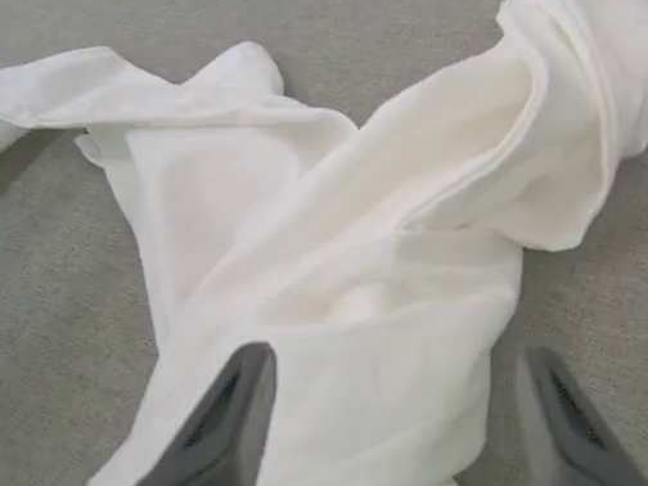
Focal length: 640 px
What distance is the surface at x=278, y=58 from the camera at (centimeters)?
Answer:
33.2
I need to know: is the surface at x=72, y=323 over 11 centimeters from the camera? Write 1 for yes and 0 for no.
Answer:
1
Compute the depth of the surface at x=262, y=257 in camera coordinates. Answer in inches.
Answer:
7.5
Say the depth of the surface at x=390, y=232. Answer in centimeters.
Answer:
17.7
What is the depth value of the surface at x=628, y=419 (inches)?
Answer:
6.8
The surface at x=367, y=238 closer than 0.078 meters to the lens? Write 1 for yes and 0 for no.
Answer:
0
